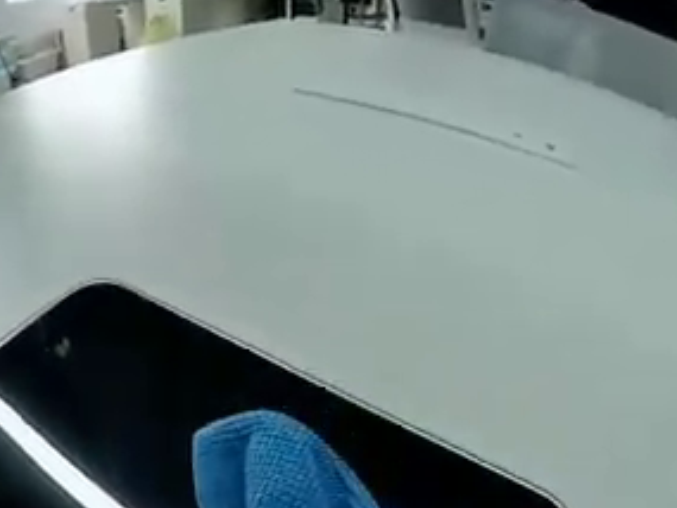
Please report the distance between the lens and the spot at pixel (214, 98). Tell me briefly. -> Looks like 19.6 inches.
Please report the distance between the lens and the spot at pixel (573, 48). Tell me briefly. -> Looks like 36.0 inches.
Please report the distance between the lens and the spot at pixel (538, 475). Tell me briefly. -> Looks like 5.9 inches.
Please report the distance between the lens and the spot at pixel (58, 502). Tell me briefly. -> Looks like 4.8 inches.
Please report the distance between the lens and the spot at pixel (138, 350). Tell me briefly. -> Looks like 7.2 inches.
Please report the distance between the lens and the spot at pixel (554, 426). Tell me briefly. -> Looks like 6.7 inches.
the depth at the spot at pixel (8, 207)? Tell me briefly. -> Approximately 11.6 inches.
